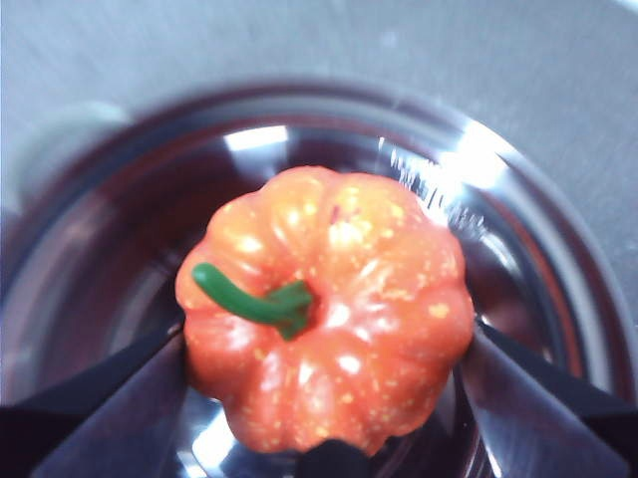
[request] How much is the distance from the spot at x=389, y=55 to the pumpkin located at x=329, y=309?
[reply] roughly 348 millimetres
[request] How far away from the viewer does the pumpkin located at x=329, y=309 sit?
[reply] roughly 101 millimetres
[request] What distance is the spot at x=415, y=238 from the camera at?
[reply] roughly 104 millimetres
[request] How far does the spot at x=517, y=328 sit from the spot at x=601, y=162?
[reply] roughly 230 millimetres
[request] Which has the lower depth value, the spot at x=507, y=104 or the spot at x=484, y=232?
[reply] the spot at x=484, y=232
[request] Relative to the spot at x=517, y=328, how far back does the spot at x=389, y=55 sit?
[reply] roughly 209 millimetres
